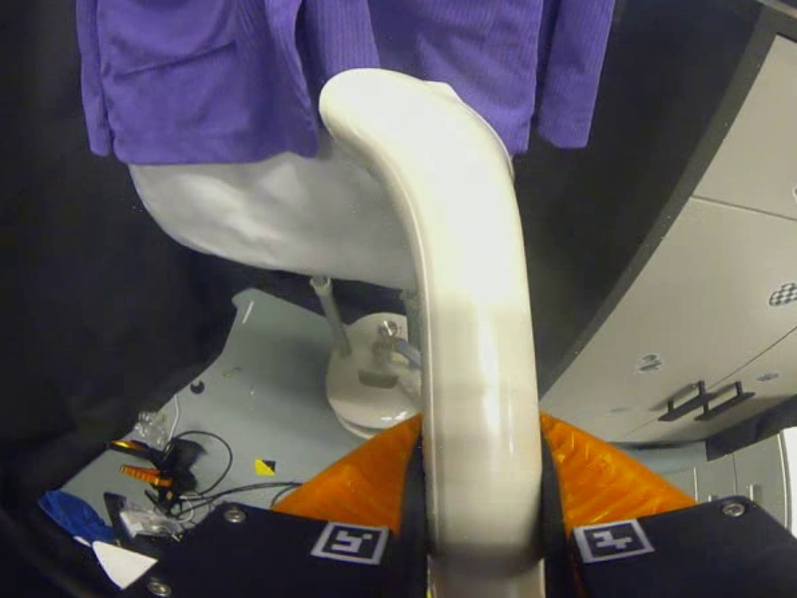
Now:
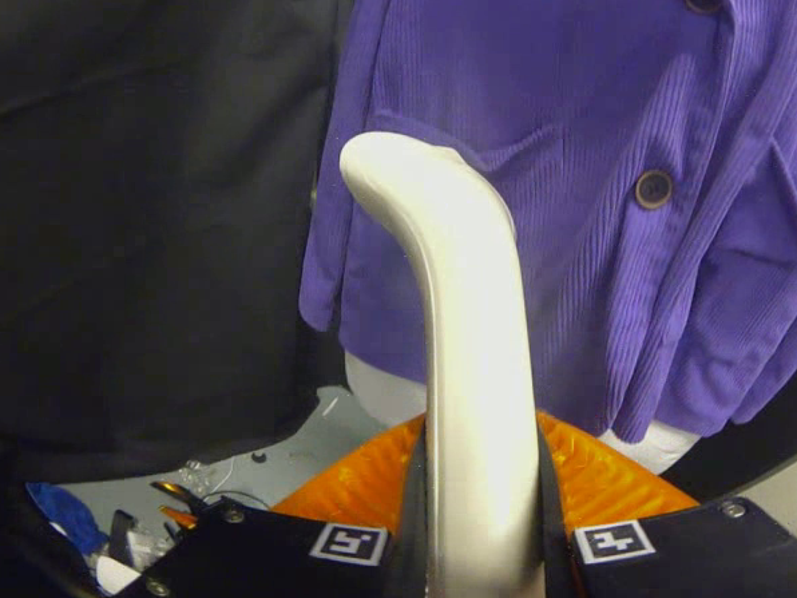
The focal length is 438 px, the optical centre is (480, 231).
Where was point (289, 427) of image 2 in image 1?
[214, 344]
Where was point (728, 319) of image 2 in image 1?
out of view
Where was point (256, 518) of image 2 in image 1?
on the gripper
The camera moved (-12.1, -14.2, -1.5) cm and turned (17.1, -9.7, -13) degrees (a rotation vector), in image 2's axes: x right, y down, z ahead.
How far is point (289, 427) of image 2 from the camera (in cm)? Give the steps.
Match in image 1: (214, 344)
Lens distortion: too large to triangulate
Depth ~ 108.6 cm
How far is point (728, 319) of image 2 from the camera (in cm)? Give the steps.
Match in image 1: out of view, so can't triangulate
Depth ~ 23.0 cm
